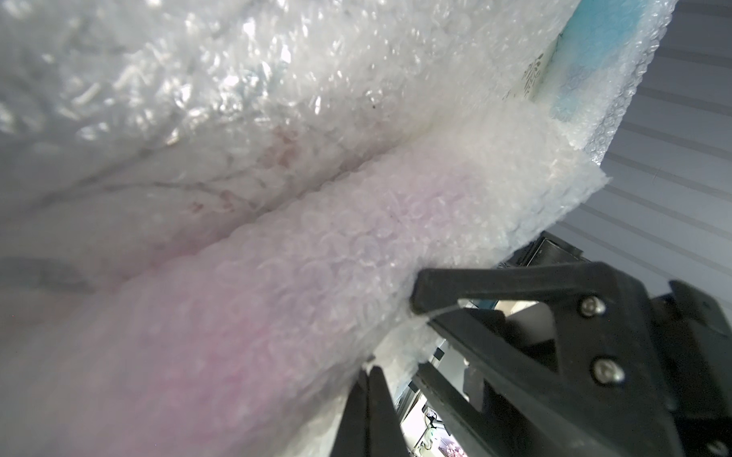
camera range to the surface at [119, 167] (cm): 6.5
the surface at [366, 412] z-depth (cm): 7.3
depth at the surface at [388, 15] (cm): 9.9
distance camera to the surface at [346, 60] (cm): 9.6
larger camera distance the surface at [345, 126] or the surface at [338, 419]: surface at [345, 126]
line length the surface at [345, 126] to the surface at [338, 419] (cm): 10.0
